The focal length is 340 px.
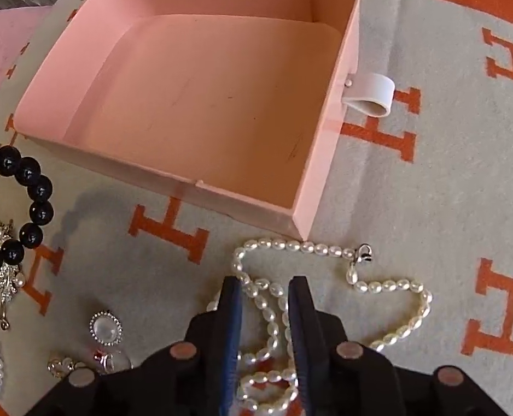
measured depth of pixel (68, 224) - 180 mm.
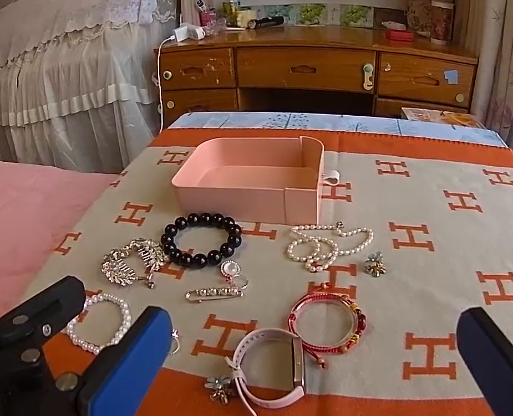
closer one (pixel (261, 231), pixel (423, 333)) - Pixel (423, 333).
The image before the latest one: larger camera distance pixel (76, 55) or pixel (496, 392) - Pixel (76, 55).
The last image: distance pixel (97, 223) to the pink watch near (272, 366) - 310 mm.
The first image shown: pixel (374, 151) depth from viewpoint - 151 mm.
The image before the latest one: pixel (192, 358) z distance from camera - 76 mm.
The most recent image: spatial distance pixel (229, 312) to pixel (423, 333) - 173 mm.
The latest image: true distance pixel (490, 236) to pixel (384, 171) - 180 mm.
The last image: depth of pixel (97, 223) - 430 mm.
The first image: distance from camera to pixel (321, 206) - 151 mm.
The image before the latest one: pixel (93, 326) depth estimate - 153 mm.
